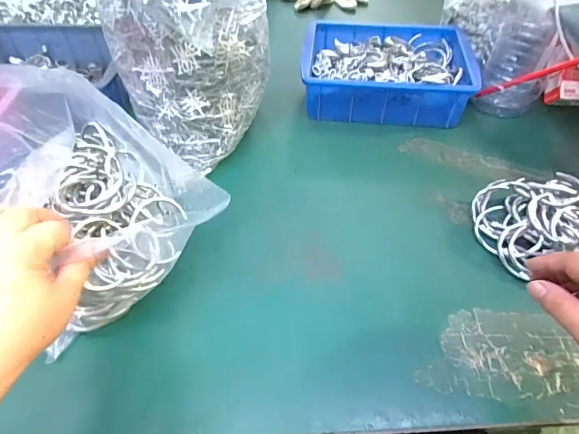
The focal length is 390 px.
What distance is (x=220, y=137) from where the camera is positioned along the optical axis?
0.493 m

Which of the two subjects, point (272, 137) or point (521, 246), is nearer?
point (521, 246)

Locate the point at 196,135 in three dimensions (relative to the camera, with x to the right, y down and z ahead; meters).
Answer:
(-0.116, -0.101, 0.489)

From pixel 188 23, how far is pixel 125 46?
106 millimetres

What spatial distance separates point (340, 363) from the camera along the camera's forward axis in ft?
1.189

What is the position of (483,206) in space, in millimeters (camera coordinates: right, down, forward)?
(228, -12, 463)

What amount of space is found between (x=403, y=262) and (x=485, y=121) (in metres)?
0.336

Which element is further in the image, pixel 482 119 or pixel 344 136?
pixel 482 119

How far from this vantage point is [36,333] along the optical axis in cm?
25.3

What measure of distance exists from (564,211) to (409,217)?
0.156 m

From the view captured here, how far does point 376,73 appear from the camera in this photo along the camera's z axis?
539 millimetres

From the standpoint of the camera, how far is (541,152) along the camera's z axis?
54.5 centimetres

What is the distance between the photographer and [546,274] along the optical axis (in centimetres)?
31.3

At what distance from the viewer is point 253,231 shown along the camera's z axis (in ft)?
1.509

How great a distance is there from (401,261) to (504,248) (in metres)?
0.109

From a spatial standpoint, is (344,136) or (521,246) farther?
(344,136)

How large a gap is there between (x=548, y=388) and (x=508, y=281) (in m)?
0.106

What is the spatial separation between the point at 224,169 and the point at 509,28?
0.484 m

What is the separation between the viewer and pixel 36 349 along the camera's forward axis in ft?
0.832

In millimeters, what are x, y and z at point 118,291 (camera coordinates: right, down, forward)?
(-158, 69, 363)

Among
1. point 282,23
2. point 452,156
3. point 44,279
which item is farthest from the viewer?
point 282,23

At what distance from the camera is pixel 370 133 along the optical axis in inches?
22.20

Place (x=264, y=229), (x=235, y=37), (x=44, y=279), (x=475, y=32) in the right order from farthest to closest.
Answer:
(x=475, y=32) → (x=264, y=229) → (x=235, y=37) → (x=44, y=279)
